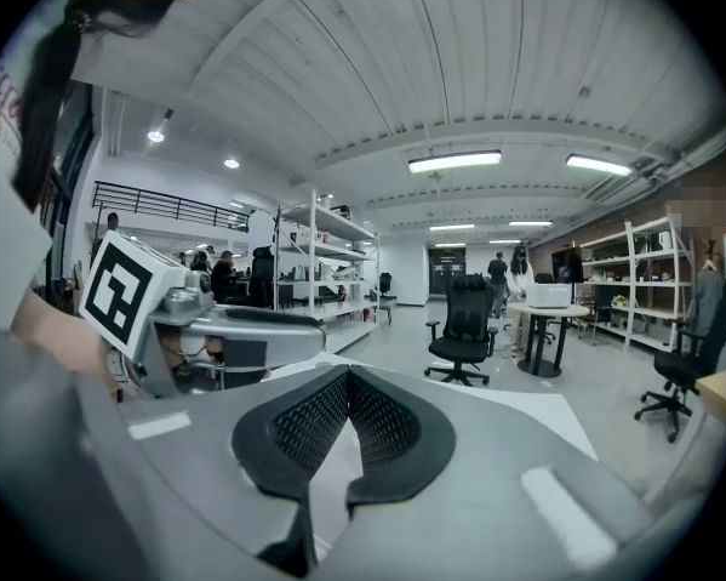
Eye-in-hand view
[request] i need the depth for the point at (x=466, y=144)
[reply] 5.7ft.
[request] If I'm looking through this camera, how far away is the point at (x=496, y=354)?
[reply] 6.8ft.
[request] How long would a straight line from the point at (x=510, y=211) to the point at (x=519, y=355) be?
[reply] 11.7ft.
